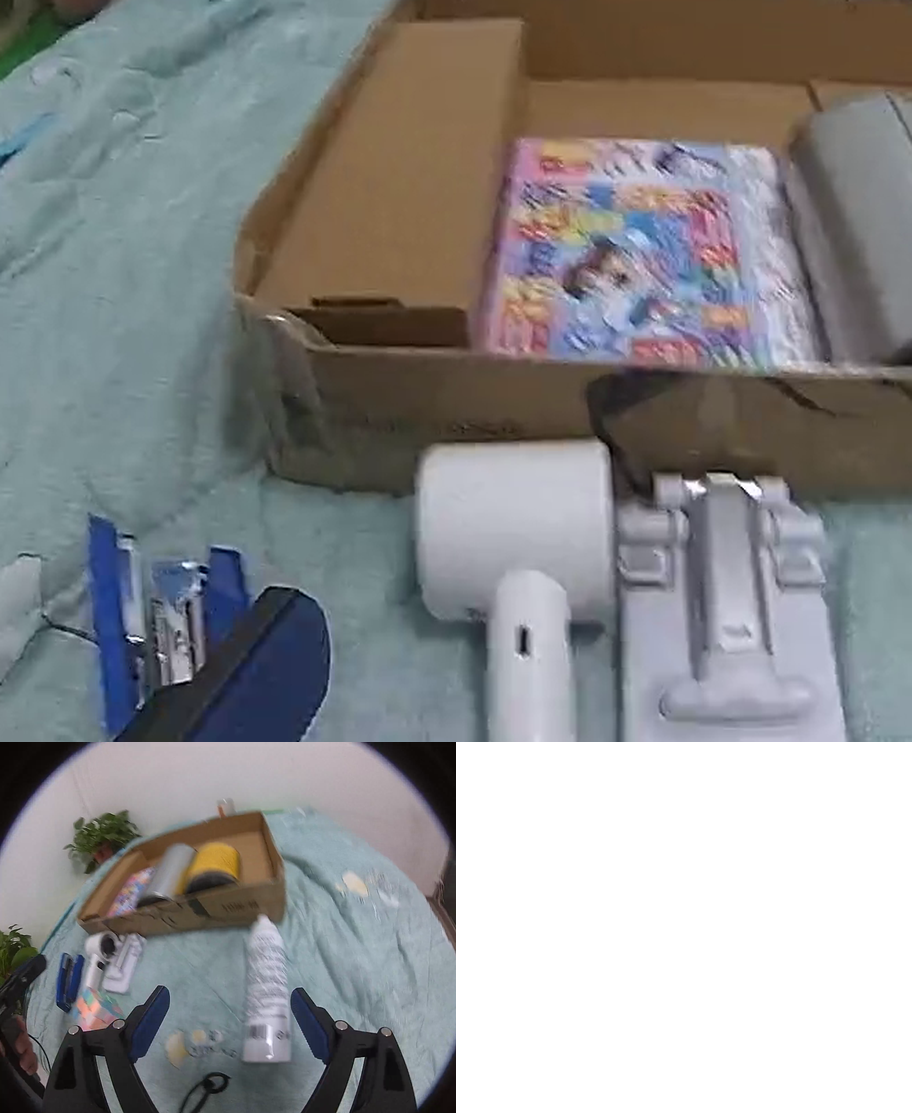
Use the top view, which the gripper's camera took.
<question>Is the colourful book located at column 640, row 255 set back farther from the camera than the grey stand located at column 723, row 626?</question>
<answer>Yes.</answer>
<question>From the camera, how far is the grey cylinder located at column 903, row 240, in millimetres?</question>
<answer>270 mm.</answer>
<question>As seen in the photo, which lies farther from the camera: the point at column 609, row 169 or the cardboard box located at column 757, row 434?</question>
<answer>The point at column 609, row 169.</answer>
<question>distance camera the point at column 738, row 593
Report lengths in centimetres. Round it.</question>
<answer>24 cm.</answer>
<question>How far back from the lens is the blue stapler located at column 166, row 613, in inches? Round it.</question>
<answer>10 in.</answer>
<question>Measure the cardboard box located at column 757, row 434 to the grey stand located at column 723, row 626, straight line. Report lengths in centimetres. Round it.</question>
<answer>7 cm.</answer>
